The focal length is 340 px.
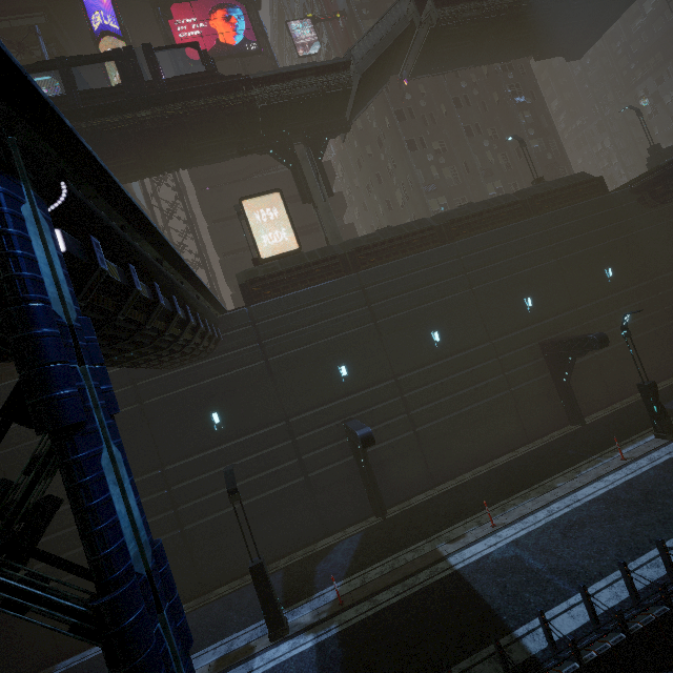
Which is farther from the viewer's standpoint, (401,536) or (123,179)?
(123,179)

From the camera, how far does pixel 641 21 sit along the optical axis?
47.1 meters

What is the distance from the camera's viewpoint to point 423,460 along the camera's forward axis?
17.6m

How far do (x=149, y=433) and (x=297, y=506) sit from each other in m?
7.75

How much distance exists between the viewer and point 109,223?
5.84 m

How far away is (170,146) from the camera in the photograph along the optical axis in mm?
20109

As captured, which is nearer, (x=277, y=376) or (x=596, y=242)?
(x=277, y=376)

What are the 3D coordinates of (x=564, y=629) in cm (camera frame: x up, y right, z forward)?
(-715, 556, 821)

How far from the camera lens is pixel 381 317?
17.9 metres

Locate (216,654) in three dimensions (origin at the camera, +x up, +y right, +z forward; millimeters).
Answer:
(-10782, -4081, 11406)

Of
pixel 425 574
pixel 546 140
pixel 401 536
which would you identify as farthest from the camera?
pixel 546 140

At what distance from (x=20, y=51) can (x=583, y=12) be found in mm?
42457

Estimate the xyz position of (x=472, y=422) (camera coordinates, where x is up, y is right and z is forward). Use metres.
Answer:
(-4.61, 7.32, 18.09)

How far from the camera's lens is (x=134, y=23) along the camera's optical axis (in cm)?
3372

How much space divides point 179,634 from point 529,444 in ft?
62.9

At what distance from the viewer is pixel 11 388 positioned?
14.8m

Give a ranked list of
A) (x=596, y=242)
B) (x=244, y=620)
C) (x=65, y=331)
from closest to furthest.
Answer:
(x=65, y=331) < (x=244, y=620) < (x=596, y=242)

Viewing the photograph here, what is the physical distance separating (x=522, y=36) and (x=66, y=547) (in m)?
42.5

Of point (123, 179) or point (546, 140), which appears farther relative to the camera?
point (546, 140)

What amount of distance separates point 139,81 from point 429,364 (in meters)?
21.6

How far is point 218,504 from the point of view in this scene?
1559 cm

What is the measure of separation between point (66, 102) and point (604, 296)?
31894mm

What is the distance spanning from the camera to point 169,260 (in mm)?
9102
